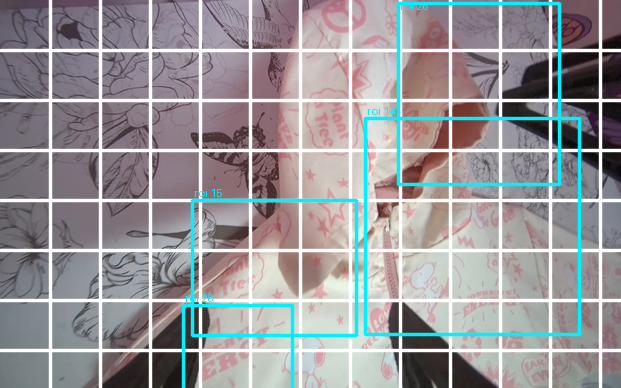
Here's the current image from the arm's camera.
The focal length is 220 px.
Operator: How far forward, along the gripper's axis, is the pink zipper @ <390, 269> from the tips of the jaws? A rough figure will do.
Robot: 94 millimeters ahead.
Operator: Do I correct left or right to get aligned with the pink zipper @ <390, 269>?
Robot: The pink zipper @ <390, 269>? right.
